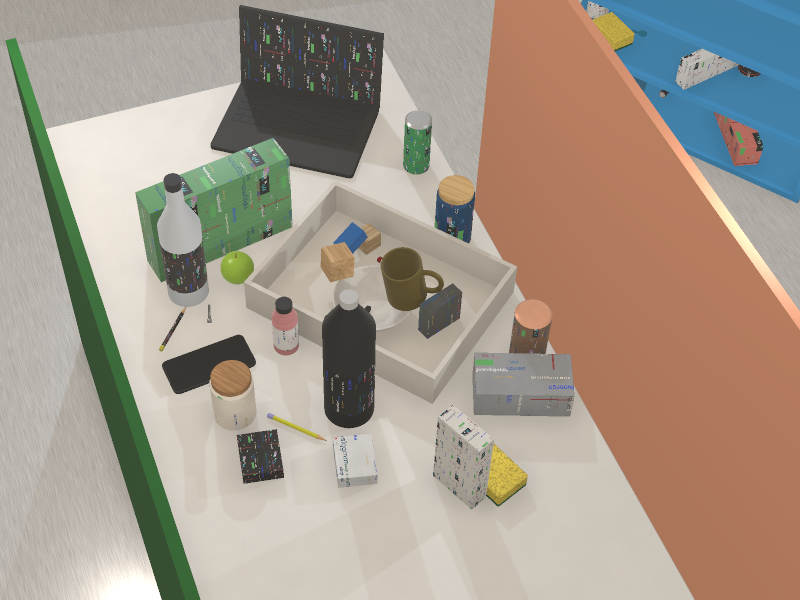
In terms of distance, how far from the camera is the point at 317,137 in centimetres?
285.4

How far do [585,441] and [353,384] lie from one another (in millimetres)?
424

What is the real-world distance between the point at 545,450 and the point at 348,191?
0.640 meters

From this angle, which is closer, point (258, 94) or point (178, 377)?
point (178, 377)

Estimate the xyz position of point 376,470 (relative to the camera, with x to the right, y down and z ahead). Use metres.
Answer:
(-0.039, 0.285, 2.347)

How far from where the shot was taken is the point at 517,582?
225.8cm

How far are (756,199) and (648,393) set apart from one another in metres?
1.116

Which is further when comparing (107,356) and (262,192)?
(262,192)

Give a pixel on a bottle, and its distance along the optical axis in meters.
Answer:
(285, 327), 2.462 meters

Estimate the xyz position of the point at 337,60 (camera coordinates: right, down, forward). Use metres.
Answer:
(-0.127, -0.487, 2.853)

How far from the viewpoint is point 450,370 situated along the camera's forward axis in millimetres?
2478

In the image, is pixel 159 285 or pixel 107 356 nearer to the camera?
pixel 107 356

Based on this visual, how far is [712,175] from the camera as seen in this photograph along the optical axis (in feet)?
12.585

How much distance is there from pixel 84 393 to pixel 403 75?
1.362 meters

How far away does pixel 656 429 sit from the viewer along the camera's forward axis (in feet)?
9.473

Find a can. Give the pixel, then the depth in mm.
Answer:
(417, 142), 2738 mm

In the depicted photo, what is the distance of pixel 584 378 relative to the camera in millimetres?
3198

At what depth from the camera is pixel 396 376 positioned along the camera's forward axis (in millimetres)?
2472

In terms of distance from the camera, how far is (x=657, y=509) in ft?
9.843
